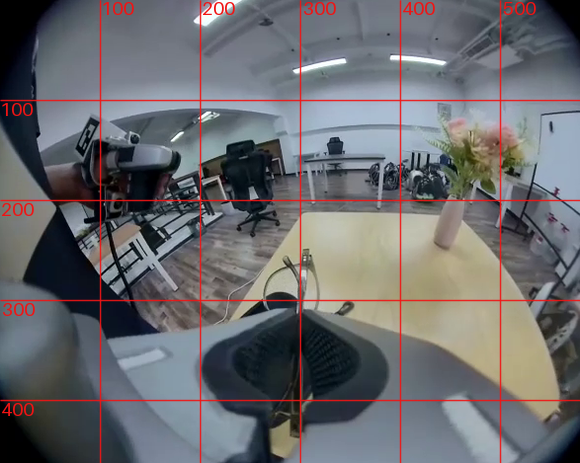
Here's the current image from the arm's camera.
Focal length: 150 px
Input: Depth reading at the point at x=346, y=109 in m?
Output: ~3.66 m
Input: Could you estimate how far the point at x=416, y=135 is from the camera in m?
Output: ~3.09 m
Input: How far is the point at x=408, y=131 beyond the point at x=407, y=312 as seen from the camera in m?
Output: ~2.97 m
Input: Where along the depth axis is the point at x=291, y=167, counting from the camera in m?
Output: ~5.31 m
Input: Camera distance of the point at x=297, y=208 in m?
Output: ~2.59 m
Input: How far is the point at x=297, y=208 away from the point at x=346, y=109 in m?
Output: ~3.88 m
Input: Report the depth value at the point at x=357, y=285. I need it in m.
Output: ~0.26 m
